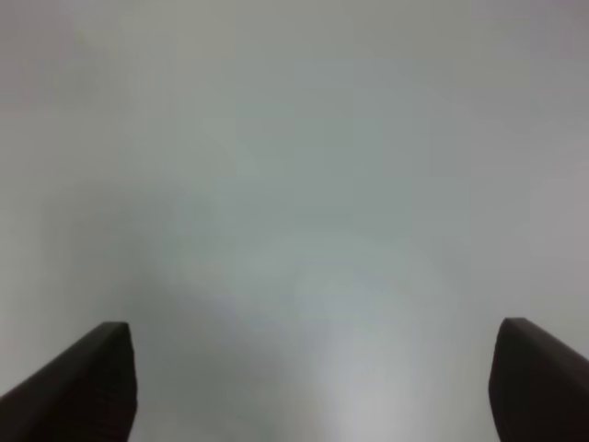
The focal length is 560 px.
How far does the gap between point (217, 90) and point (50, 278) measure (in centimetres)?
8.1

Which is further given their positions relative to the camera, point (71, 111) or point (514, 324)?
point (71, 111)

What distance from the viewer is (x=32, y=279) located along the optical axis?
18.2 centimetres

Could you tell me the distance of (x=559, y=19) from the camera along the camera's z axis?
0.548 ft

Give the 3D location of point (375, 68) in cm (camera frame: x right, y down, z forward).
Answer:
(2.3, -4.7, 17.0)

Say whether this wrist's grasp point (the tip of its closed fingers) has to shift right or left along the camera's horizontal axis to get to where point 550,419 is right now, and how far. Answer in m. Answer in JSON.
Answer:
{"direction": "right", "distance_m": 0.040}

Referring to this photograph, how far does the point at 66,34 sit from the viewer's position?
0.165 m

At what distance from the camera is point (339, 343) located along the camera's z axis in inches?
7.53

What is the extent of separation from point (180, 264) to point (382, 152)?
74 millimetres

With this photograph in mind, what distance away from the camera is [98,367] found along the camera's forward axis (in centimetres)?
10.4

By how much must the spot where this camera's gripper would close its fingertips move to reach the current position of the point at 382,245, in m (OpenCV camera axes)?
(0.023, -0.023, 0.056)

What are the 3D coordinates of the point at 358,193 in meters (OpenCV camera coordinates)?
(0.019, -0.010, 0.178)

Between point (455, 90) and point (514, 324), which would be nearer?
point (514, 324)

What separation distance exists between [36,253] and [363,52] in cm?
12.0

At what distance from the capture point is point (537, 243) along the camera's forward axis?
0.596ft

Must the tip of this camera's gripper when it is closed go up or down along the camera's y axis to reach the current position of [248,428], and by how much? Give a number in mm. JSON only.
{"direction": "down", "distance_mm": 42}

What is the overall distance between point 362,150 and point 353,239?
0.029 metres

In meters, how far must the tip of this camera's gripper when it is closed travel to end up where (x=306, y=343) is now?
0.066

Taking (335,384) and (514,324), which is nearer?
(514,324)

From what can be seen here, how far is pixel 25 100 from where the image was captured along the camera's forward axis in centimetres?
16.9

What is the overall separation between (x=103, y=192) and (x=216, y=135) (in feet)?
0.131

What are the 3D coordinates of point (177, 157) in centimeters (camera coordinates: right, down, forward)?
(-3.8, -2.1, 17.4)

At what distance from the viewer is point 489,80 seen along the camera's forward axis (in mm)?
171

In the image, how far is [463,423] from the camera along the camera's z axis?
0.198m

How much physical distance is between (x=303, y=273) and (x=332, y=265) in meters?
0.010
